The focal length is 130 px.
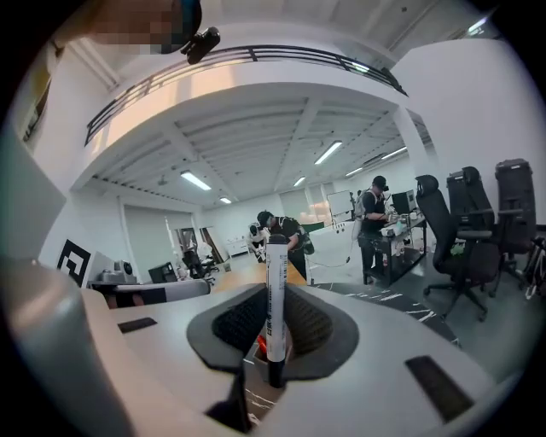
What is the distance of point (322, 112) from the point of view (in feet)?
5.953

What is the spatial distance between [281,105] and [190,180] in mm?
2224

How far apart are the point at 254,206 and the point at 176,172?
3.726m

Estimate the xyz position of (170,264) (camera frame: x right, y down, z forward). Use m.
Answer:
(-2.540, 1.077, 2.502)

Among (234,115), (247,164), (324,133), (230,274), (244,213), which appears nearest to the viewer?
(234,115)

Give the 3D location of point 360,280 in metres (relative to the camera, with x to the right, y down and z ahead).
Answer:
(1.610, 1.159, 2.061)

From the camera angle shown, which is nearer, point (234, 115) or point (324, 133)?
point (234, 115)

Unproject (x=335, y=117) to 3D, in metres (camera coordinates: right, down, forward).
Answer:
(1.161, -1.981, 1.979)

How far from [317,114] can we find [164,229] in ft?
17.264

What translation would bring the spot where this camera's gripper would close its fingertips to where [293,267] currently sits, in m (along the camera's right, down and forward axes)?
(0.226, 0.557, 1.463)

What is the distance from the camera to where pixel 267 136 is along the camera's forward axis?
90.08 inches

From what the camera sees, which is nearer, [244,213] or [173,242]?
[173,242]

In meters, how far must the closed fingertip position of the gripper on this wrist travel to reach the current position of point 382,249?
1.639

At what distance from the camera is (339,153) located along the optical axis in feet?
12.324

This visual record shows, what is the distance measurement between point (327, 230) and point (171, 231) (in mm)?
5446

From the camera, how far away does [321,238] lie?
3936 millimetres

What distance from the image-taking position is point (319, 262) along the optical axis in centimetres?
343.1

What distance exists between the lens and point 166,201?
138.45 inches

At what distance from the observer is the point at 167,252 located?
348.3 centimetres

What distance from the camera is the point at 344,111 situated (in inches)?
71.28

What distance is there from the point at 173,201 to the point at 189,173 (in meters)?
2.765

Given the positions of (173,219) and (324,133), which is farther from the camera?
(173,219)

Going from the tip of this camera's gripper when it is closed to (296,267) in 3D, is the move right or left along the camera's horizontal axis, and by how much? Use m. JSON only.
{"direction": "right", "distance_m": 0.334}

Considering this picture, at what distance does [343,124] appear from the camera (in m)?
2.225

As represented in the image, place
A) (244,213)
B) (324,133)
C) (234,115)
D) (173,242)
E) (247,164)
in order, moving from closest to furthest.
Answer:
(234,115) < (324,133) < (247,164) < (173,242) < (244,213)

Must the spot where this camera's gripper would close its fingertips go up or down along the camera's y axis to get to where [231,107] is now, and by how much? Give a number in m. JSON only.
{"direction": "up", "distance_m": 1.576}

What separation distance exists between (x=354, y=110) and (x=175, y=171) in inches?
154.59
